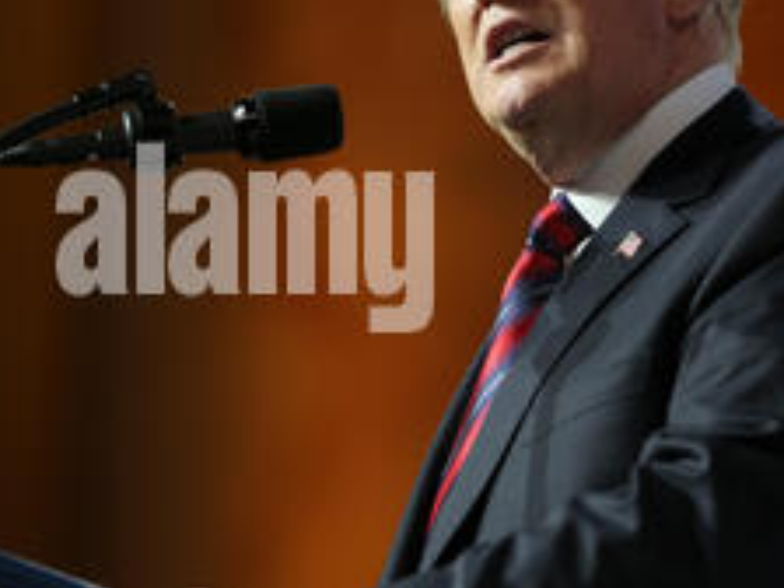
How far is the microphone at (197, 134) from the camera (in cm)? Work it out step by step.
Edge pixels: (8, 151), (344, 118)
Actual size across the line of sight ≈ 16.8 cm
Apparent size = √((344 - 8)² + (151 - 118)²) = 338 px
Focal length ≈ 10510 px
Distance from the camera = focal length × actual size / apparent size = 10510 × 16.8 / 338 = 522.4 cm
